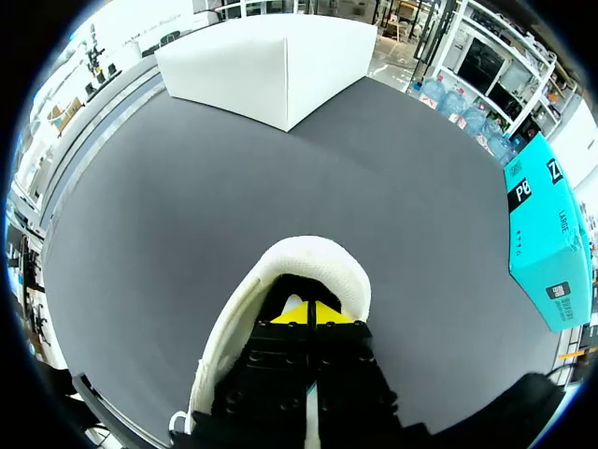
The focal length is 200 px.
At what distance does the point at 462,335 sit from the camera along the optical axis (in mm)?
160

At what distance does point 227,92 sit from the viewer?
0.727 ft

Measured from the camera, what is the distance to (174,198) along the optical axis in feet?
0.652

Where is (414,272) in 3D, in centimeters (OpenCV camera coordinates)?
(10.8, 4.5, 18.6)

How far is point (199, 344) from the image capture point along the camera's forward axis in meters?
0.143

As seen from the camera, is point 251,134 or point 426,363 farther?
point 251,134

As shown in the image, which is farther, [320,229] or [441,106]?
[441,106]

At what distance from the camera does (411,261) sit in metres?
0.190

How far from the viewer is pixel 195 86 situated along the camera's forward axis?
234mm

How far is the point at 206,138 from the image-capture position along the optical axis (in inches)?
9.36

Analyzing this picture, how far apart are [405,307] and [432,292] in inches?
1.55

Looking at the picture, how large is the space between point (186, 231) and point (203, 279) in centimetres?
5.9

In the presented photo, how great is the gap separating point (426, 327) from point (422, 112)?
396mm

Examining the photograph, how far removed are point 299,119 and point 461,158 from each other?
296mm

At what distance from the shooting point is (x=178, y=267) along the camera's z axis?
17.0cm

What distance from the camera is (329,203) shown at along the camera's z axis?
0.209 metres

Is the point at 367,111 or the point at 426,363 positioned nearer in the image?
the point at 426,363

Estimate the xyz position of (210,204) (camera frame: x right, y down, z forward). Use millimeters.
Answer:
(-115, -29, 199)

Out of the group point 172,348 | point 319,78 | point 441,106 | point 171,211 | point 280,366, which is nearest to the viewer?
point 280,366

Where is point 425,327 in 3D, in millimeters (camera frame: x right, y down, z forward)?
(119, 103, 164)

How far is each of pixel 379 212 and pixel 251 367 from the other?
0.193 meters

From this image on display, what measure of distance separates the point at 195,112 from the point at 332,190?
29.6 cm

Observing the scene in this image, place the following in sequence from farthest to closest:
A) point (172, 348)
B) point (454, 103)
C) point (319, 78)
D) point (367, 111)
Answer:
point (454, 103)
point (367, 111)
point (319, 78)
point (172, 348)
